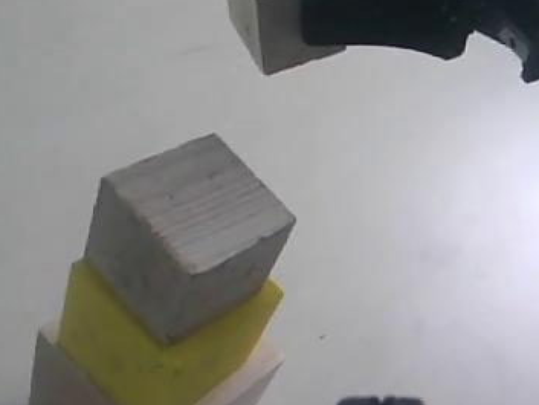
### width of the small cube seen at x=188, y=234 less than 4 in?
Yes.

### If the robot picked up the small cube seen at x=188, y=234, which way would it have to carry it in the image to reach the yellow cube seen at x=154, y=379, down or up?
Down.

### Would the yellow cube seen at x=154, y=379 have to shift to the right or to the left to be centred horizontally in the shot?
Right.

